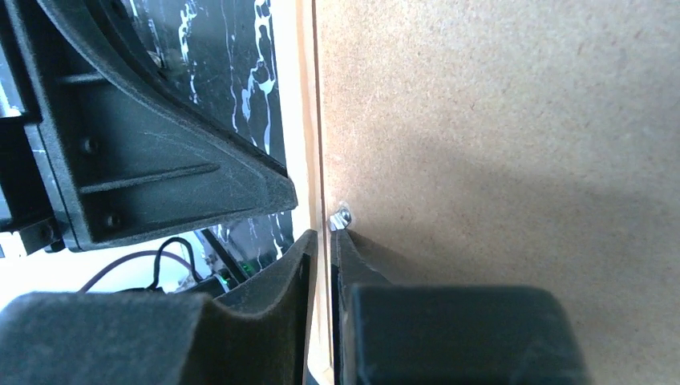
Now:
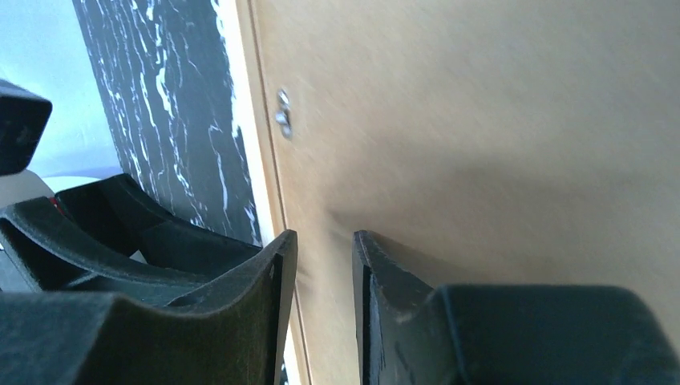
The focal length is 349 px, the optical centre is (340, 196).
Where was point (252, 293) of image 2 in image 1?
on the gripper
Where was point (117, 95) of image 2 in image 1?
out of view
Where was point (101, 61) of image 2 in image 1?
out of view
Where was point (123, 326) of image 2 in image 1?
on the gripper
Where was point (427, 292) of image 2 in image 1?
on the gripper
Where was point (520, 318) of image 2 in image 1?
on the gripper
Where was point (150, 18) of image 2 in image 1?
out of view
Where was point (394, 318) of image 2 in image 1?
on the gripper
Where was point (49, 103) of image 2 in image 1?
out of view
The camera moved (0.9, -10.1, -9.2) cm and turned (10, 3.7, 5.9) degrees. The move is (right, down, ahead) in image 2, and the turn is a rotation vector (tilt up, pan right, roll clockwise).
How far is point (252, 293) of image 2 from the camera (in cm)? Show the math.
Same point in image 1: it moves with the camera, so can't triangulate
Depth ≈ 8.1 cm
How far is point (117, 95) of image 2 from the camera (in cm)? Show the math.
Same point in image 1: out of view, so can't triangulate
Depth ≈ 41.7 cm
